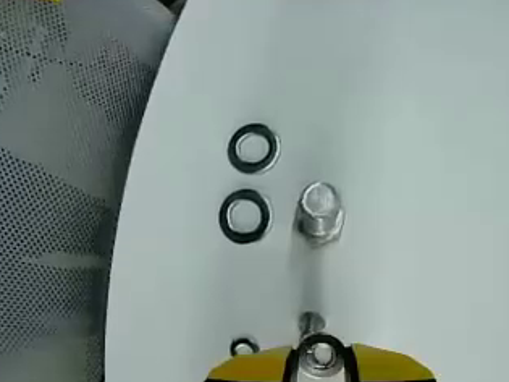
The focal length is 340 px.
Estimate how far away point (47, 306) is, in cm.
19.9
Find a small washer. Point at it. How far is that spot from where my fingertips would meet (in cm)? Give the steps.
Where the fingertips would meet: at (334, 338), depth ≈ 12.8 cm
Small washer: at (256, 130), depth ≈ 23.1 cm
Forward = object depth - fingertip depth = 23.1 - 12.8 = 10.3 cm
Right of the fingertips ≈ -4.6 cm
Down from the fingertips ≈ -10.3 cm
Distance = sqrt(forward^2 + right^2 + down^2) = sqrt(10.3^2 + (-4.6)^2 + (-10.3)^2) = 15.3 cm
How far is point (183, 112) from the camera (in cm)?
23.8
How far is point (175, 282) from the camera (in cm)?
21.1
